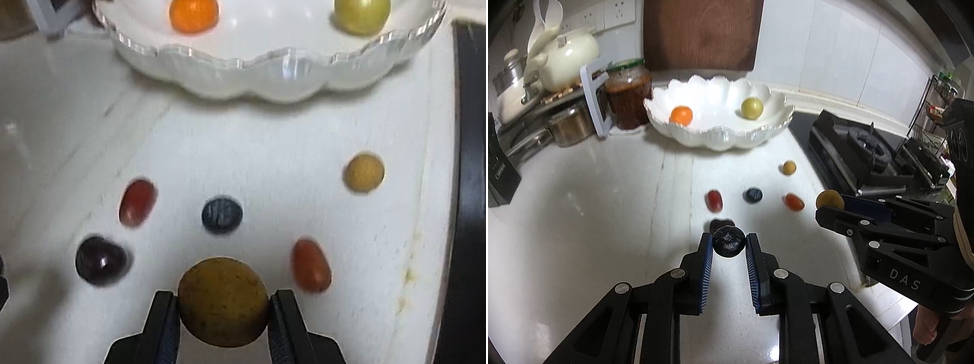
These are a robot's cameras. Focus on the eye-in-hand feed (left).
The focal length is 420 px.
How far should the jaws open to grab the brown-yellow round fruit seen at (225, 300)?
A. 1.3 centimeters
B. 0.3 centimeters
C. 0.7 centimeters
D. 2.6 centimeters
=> D. 2.6 centimeters
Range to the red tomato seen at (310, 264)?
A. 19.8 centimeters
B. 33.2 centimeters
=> A. 19.8 centimeters
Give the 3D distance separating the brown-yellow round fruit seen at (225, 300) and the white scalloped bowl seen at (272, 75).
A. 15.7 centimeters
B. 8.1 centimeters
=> A. 15.7 centimeters
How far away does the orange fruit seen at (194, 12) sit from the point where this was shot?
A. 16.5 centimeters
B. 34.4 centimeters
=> B. 34.4 centimeters
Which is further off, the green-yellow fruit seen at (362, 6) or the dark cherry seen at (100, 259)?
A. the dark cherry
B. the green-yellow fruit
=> B. the green-yellow fruit
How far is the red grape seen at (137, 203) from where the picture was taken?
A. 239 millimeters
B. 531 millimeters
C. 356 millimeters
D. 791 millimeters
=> A. 239 millimeters
